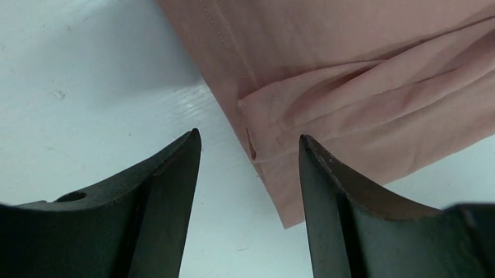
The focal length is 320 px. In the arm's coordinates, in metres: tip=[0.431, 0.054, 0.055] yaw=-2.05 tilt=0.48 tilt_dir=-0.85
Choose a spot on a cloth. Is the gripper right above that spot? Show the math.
Cloth: at (358, 26)
Where the gripper would land: (239, 102)
Gap right in the image ~ 0.069 m
Gap up in the image ~ 0.041 m
Image right, in the arm's axes = (cos(yaw), sin(yaw)) = (cos(-2.05), sin(-2.05)) = (-0.461, -0.887)
Image up, in the arm's axes = (-sin(yaw), cos(yaw)) = (0.887, -0.461)
Move = gap right * image right + gap up * image up = 0.069 * (-0.461, -0.887) + 0.041 * (0.887, -0.461) = (0.005, -0.080) m
Goal = tip + move = (0.431, 0.054) + (0.005, -0.080) = (0.436, -0.026) m
Distance to move = sqrt(0.005**2 + (-0.080)**2) = 0.080 m
Lined up (within 0.02 m)? 0.080 >= 0.02, so no
